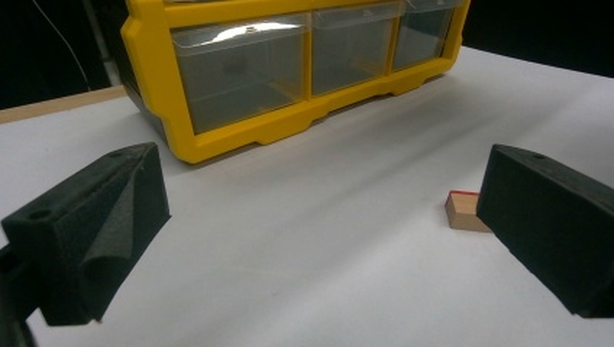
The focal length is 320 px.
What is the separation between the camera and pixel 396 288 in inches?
6.99

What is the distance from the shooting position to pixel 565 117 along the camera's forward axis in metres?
0.354

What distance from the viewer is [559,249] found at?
0.066 meters

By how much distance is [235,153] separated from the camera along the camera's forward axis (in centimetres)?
28.5

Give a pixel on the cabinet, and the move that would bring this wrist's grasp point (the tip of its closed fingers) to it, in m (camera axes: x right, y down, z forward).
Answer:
[290,80], offset (-0.020, -0.082, 0.184)

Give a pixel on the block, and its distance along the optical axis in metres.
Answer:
(464, 211), 0.208 metres

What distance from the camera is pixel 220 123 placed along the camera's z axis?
0.268m

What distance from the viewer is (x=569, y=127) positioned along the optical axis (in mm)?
335

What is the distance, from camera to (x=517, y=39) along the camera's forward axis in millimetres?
851

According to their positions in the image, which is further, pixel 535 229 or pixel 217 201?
pixel 217 201

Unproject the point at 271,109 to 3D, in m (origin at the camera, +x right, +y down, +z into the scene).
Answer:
(-0.034, -0.061, 0.294)

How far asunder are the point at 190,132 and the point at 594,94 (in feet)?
1.642

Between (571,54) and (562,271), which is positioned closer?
(562,271)

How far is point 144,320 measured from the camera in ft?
0.527

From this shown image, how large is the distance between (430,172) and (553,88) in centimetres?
30.3

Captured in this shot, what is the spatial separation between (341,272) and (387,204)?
0.235ft

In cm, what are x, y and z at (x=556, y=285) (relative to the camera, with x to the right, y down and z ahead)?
(5.4, 2.4, 6.8)

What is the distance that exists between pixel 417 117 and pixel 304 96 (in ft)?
0.429

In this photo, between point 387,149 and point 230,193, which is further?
point 387,149
